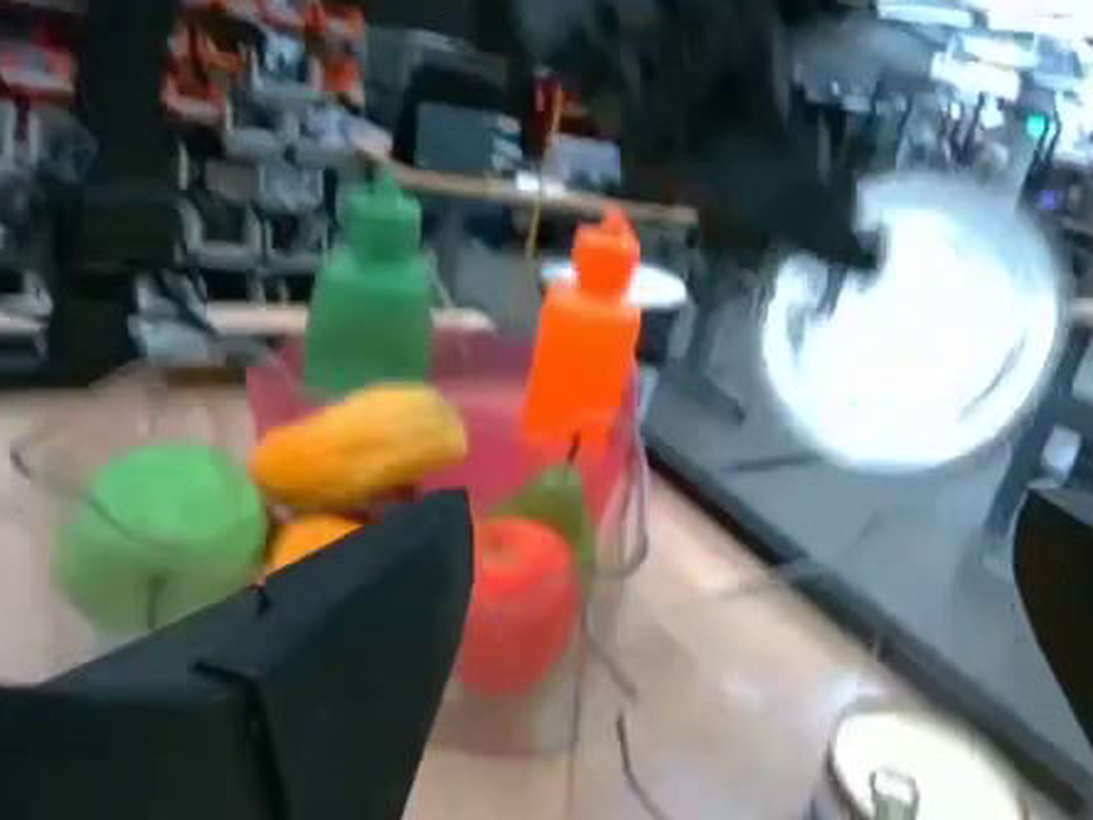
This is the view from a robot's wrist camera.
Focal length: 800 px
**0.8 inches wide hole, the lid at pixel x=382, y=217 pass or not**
no

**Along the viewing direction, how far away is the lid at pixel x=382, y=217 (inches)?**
21 inches

